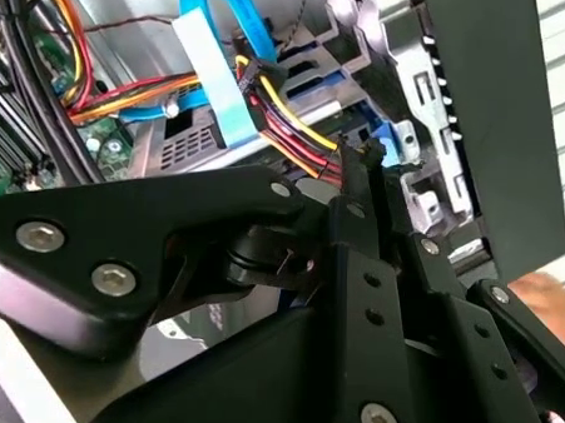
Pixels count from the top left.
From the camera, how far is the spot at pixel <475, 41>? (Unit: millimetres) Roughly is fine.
The spot at pixel <475, 41> sits about 157 mm away.
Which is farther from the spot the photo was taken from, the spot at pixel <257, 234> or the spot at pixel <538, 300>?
That would be the spot at pixel <538, 300>.
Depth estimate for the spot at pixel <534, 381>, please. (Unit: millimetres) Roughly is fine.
I'd estimate 100 mm.
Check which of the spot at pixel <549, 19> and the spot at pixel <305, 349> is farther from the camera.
That's the spot at pixel <549, 19>.
